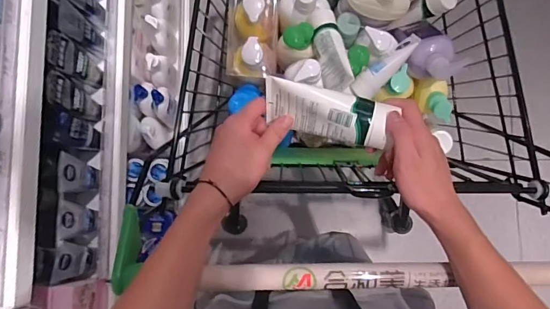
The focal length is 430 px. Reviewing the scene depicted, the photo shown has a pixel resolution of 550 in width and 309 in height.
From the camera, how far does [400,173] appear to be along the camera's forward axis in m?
0.412

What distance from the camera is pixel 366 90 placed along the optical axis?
2.360ft

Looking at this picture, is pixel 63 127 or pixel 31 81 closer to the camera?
pixel 31 81

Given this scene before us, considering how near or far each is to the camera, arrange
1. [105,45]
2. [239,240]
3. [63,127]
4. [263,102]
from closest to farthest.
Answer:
[263,102] < [63,127] < [105,45] < [239,240]

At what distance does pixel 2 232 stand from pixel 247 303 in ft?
1.086

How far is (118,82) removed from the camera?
948 millimetres

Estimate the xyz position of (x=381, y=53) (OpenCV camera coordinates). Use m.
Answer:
(0.184, -0.172, 0.732)

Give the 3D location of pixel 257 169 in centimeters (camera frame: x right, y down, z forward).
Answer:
(-1.7, 1.7, 44.2)

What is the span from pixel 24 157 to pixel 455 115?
0.671 meters

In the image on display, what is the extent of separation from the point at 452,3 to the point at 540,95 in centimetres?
104.1

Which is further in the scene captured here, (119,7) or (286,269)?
(119,7)

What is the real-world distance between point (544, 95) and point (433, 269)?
1389 mm

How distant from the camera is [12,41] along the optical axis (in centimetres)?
62.7

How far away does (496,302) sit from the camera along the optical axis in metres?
0.350

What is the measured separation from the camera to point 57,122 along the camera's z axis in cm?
80.3

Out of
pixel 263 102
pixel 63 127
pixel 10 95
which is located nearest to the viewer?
pixel 263 102

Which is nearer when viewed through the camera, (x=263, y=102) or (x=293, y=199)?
(x=263, y=102)

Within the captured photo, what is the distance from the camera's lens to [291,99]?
0.452 m

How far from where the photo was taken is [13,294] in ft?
1.899

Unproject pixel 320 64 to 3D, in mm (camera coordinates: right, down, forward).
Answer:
(81, -152, 738)

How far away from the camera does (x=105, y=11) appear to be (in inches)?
37.66

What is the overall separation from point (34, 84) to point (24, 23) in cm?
8.3

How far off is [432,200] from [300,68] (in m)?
0.400
